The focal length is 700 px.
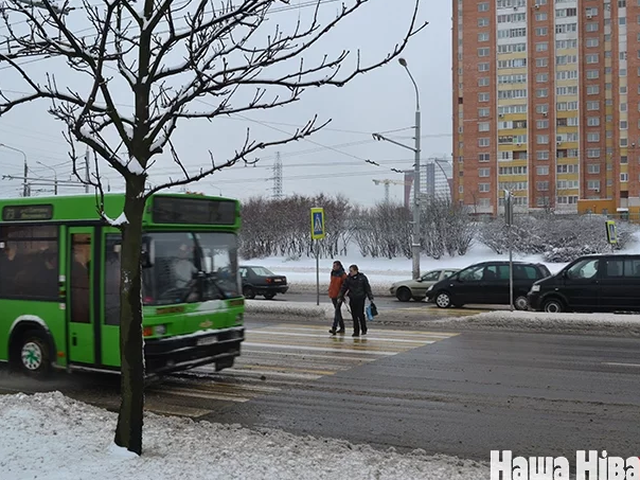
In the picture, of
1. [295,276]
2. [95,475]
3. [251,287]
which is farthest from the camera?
[295,276]

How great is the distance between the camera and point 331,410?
9.01m

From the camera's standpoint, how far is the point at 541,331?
18118mm

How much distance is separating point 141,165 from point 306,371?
254 inches

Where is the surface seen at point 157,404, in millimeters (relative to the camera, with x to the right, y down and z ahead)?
(-2183, 2204, 9406)

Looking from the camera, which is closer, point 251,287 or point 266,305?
point 266,305

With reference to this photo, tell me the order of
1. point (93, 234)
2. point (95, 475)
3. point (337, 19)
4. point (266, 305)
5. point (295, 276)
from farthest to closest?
point (295, 276) > point (266, 305) > point (93, 234) > point (337, 19) > point (95, 475)

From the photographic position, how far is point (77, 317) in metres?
10.2

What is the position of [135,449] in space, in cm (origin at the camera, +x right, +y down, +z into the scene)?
(-165, 187, 625)

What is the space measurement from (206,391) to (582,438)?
523 centimetres

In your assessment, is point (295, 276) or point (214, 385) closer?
point (214, 385)

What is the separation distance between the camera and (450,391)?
10.1 metres

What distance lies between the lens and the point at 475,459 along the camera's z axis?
6.84 metres

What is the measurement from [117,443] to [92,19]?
3915 millimetres

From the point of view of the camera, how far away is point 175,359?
973 centimetres

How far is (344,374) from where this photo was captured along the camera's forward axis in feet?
37.9

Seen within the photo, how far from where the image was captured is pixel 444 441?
295 inches

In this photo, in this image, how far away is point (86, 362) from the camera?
1002cm

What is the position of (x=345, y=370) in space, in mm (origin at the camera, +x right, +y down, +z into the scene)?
(443, 2226, 11977)

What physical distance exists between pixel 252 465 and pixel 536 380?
6341 millimetres

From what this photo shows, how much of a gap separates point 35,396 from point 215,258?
323 cm

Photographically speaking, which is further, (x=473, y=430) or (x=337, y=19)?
(x=473, y=430)

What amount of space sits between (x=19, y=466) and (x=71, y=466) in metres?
0.44
